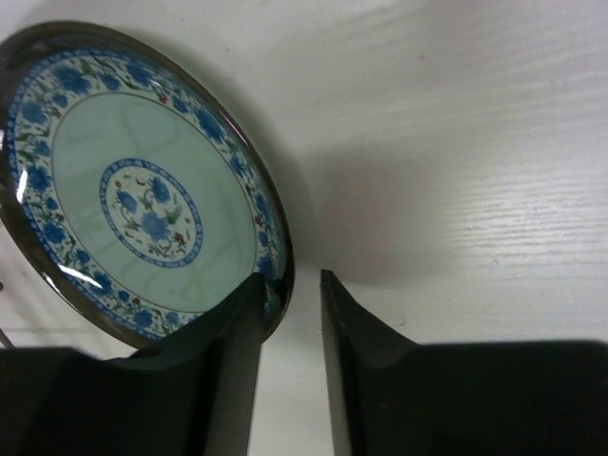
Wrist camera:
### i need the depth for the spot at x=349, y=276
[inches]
Around 5.9 inches.

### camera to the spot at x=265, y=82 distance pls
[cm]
Around 12.3 centimetres.

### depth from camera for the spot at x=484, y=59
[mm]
Around 100 millimetres.

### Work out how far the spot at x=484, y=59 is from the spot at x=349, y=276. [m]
Around 0.088 metres.

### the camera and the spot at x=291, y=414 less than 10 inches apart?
Yep.

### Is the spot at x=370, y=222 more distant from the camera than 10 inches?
Nope.

